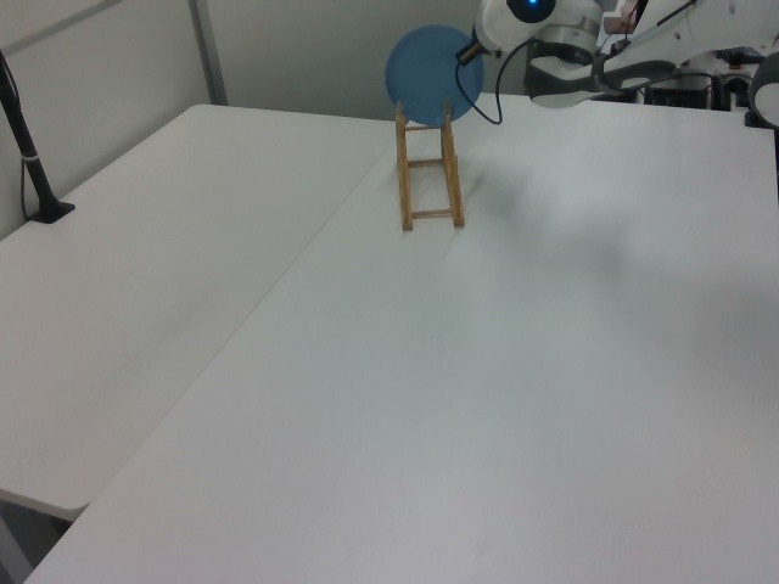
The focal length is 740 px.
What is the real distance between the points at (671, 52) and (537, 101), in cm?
23.9
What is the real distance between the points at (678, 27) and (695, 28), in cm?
2.5
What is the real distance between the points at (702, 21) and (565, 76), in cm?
24.0
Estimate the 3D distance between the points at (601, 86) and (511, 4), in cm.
18.2
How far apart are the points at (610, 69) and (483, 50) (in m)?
0.30
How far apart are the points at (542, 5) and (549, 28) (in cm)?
6.5
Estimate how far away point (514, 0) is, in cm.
110.4
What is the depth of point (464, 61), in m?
1.36
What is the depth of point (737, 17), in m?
0.90
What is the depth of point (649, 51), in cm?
101.3
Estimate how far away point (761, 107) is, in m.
0.91
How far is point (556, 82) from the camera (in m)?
1.15
